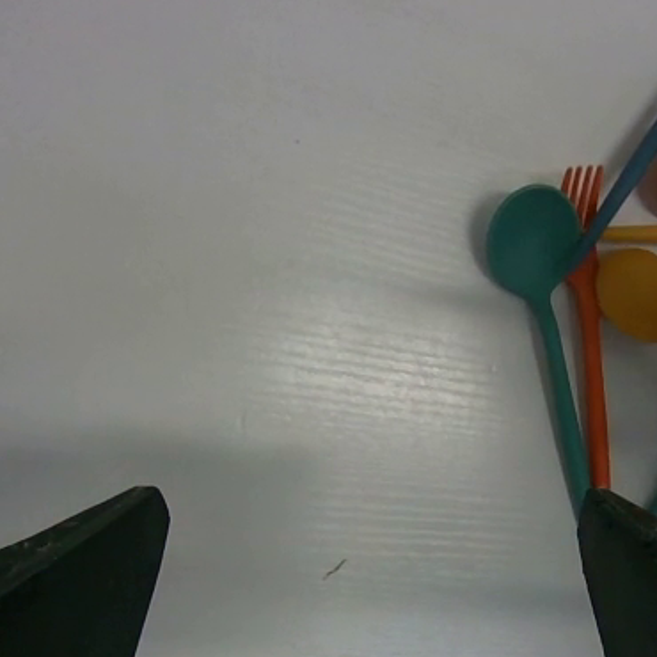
### How far must the arm move sideways so the gripper is aligned with the teal spoon at [535, 235]? Roughly is fine.
62mm to the right

### After going 200mm forward, am I still short of the teal spoon at [535, 235]? Yes or no?
No

